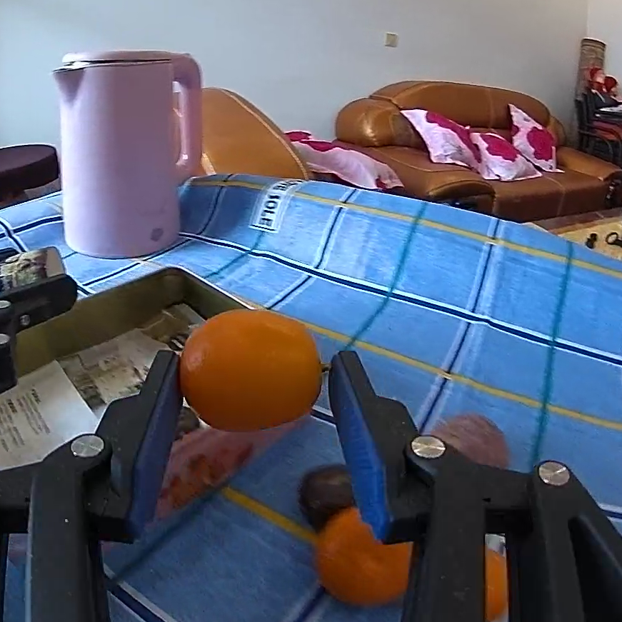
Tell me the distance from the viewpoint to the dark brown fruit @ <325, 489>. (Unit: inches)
Around 7.3 in.
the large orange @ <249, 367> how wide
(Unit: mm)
Around 37 mm.
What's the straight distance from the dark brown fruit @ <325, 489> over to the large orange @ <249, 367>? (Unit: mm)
Around 120 mm.
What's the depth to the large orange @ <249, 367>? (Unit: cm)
Around 10.7 cm.
